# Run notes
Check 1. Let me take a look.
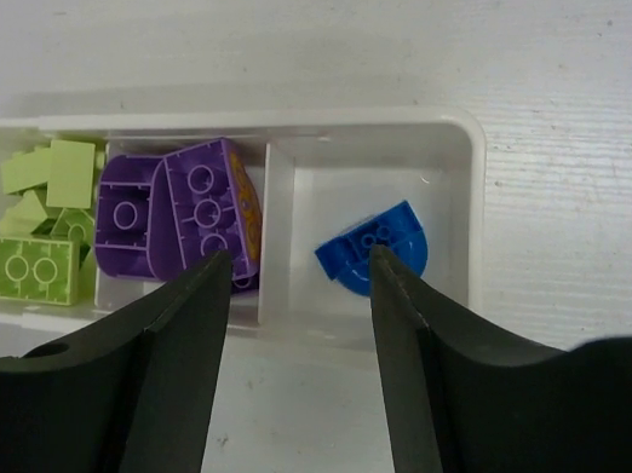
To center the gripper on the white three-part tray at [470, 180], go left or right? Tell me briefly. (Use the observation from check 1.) right
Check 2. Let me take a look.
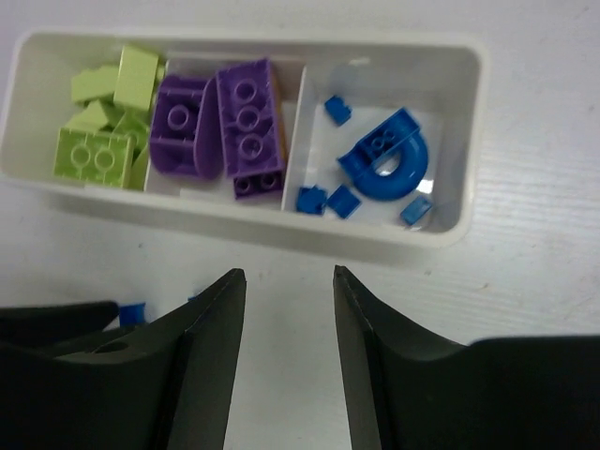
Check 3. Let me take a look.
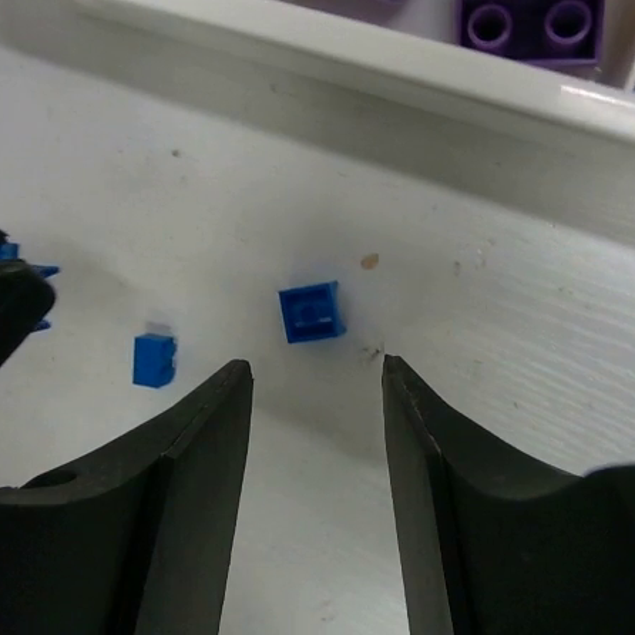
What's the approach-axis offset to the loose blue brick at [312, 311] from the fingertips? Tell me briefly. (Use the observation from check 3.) 2.0 centimeters ahead.
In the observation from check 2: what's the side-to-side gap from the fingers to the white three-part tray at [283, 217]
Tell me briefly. 0.3 centimeters to the left.
